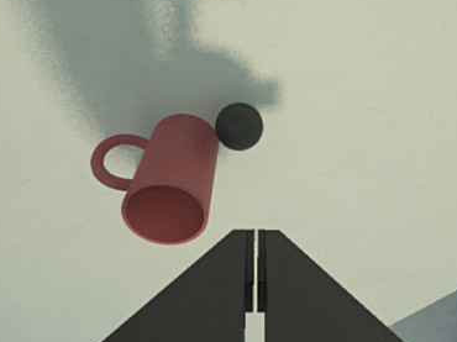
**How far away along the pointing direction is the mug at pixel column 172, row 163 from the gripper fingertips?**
~15.4 cm

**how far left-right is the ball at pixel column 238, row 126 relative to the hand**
1.6 cm left

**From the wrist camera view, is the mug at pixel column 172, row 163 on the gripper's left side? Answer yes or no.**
yes

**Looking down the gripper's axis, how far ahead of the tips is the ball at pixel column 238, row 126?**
~19.0 cm

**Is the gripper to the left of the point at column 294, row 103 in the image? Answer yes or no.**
yes

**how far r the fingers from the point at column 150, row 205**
~23.4 cm

